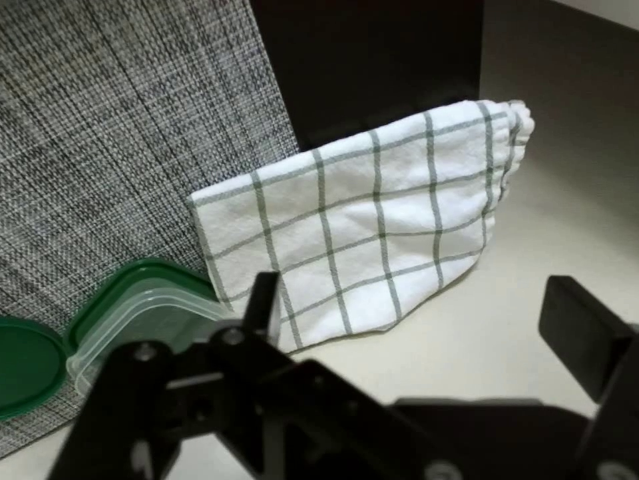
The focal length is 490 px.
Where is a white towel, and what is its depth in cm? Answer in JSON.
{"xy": [363, 217], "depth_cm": 33.2}
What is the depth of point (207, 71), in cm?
24.2
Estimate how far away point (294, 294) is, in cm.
34.1
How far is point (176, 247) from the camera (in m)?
0.299
